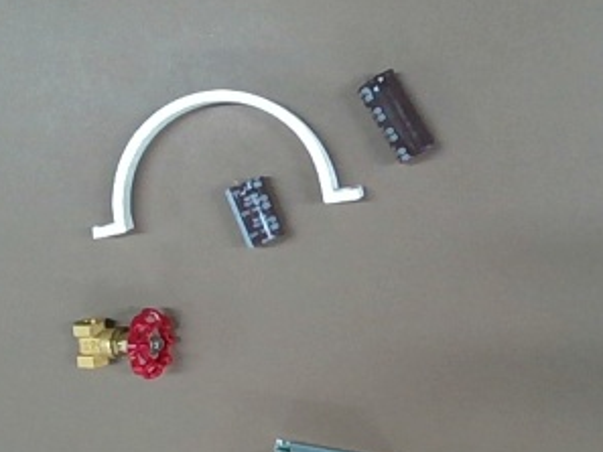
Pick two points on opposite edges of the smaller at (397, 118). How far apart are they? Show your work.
Actual size: about 6.2 cm
Edges: (373, 77), (418, 154)
Apparent size = sqrt((418 - 373)^2 + (154 - 77)^2) = 89 px
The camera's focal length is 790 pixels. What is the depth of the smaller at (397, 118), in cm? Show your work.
Depth = focal length * actual size / apparent size = 790 * 6.2 / 89 = 55.0 cm
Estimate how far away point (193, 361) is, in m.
0.613
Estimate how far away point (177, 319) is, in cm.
60.7
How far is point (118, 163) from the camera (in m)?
0.589
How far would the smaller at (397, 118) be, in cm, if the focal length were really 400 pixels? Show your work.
Depth = focal length * actual size / apparent size = 400 * 6.2 / 89 = 27.9 cm
